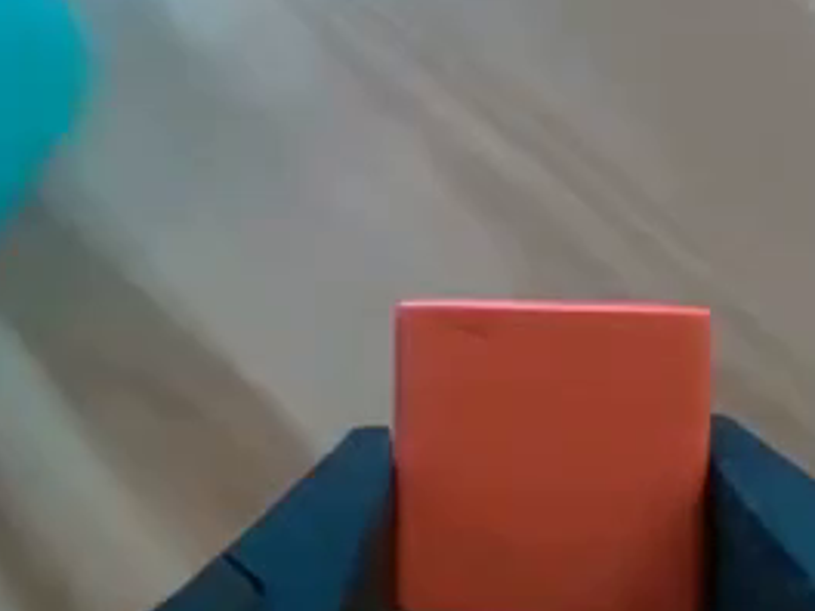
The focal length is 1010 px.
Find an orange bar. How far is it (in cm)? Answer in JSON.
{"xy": [547, 390], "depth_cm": 9.5}
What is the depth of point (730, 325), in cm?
19.1
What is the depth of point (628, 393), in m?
0.09
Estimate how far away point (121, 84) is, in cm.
25.2
